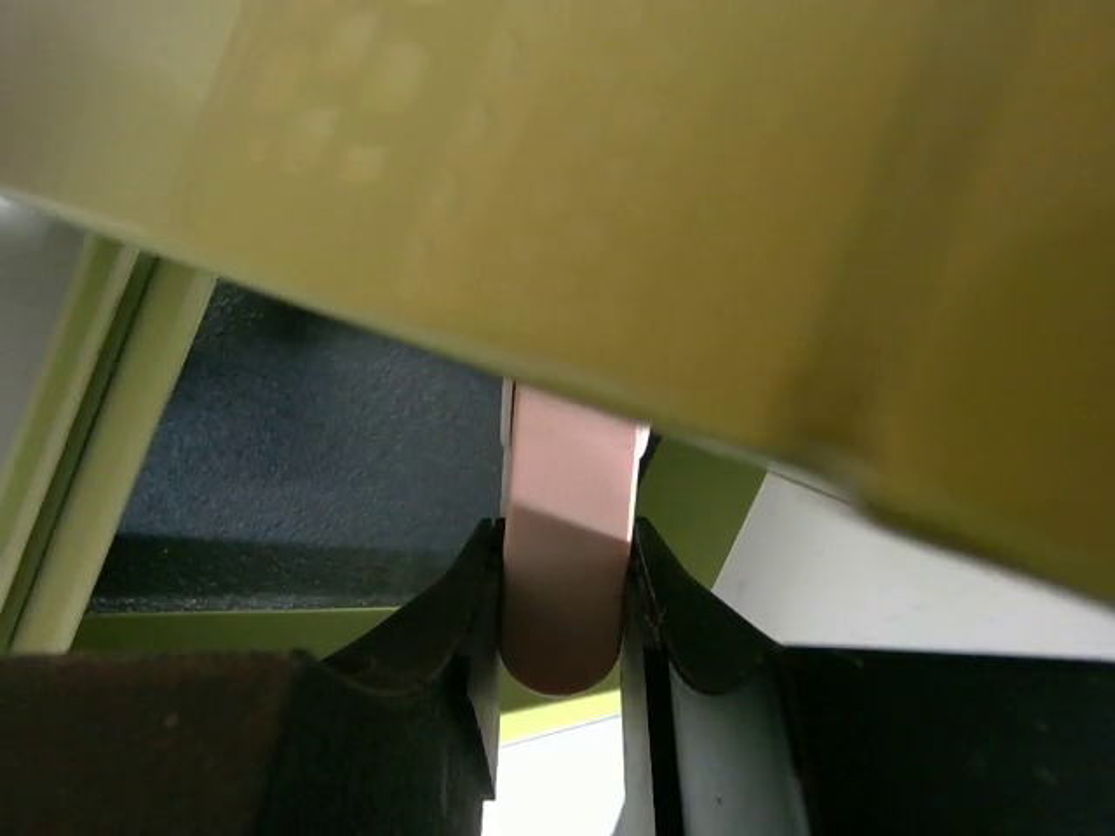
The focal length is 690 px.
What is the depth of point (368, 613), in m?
0.235
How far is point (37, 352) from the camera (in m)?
0.146
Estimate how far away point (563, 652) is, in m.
0.119
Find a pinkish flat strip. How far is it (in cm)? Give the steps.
Position in the image: (563, 523)
Edge pixels: (504, 536), (629, 548)
Apparent span = sqrt((629 - 504)**2 + (548 - 536)**2) = 126 px
Physical span ~ 2.1 cm
Depth = focal length * physical span / apparent span = 690 * 2.1 / 126 = 11.5 cm
